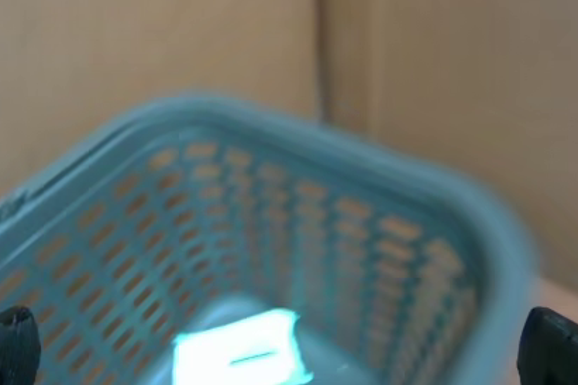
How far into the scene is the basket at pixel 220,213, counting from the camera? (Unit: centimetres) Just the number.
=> 41.6
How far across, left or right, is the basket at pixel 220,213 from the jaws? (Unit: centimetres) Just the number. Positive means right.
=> -4.6
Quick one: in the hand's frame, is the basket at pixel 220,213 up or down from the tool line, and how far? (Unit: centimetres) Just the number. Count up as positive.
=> -14.4
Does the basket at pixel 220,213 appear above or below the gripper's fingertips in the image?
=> above
